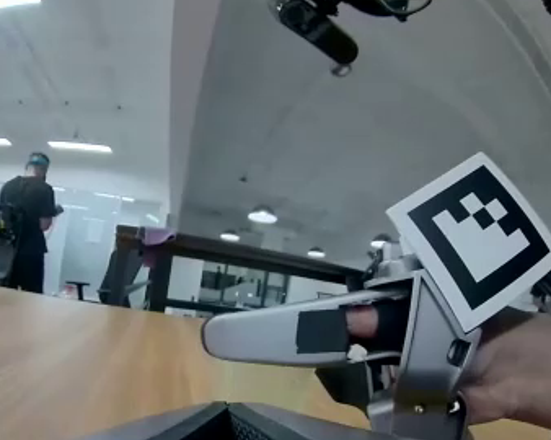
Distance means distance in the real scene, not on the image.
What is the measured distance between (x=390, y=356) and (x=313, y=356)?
39 mm

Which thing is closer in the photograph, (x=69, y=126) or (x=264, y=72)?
(x=264, y=72)

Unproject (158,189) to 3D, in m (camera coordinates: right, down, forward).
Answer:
(-2.581, -0.776, 5.240)

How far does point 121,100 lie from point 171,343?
465.7 cm

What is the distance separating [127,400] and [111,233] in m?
5.27

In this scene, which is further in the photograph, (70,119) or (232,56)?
(70,119)

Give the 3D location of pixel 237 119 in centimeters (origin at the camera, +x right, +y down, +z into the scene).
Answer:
(-53.4, -154.2, 374.9)

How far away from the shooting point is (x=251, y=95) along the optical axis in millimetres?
3338

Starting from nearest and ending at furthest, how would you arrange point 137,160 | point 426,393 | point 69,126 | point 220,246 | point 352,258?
point 426,393 < point 220,246 < point 69,126 < point 137,160 < point 352,258

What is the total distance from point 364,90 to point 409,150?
1.38 m

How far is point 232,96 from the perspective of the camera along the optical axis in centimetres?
336.0

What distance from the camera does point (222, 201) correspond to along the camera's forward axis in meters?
6.11

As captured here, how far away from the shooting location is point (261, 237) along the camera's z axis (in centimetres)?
697.8

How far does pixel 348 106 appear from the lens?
3383 mm

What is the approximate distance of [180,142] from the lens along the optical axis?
8.026 feet

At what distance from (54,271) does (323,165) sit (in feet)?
17.91

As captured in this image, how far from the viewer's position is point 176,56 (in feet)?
4.69

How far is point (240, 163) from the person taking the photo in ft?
15.53

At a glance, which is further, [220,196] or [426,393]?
[220,196]

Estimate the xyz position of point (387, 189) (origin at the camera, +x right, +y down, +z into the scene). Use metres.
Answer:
(2.221, -0.649, 5.003)

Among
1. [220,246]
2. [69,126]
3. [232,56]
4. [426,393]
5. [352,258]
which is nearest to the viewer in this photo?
[426,393]

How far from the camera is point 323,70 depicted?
2929mm

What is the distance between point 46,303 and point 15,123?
5934mm
